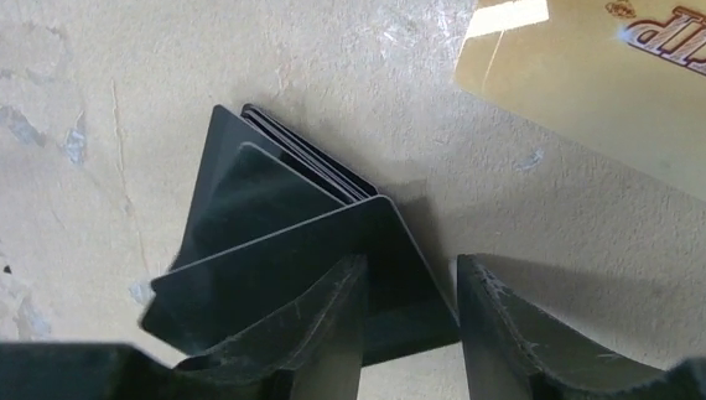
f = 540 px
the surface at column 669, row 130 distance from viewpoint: 9.6 centimetres
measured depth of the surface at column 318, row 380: 7.9 centimetres
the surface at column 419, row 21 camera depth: 13.2 centimetres
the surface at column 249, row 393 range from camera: 4.8 centimetres
